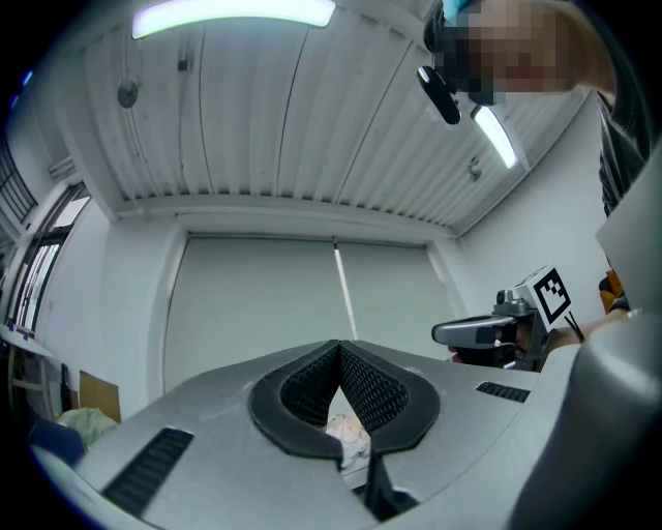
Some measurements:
1. Let me know the depth of the spot at column 334, row 215.
1.77 meters.
2. Which one is farther, camera-wise: the spot at column 438, row 273 or the spot at column 276, row 135?
The spot at column 438, row 273.
3. How far into the scene is the spot at column 395, row 201, counting from the camera?
2.00 meters.
4. Camera-to-spot at column 305, row 192 range?
1.68 meters.
5. How far from the spot at column 305, row 192 is the spot at column 284, row 195?
0.24 meters.
6. Tell me the distance from the viewpoint to the spot at column 344, row 268.
1.78 meters.
7. Between the spot at column 344, row 268 and the spot at column 276, row 135, how far is it?
1.50 meters.
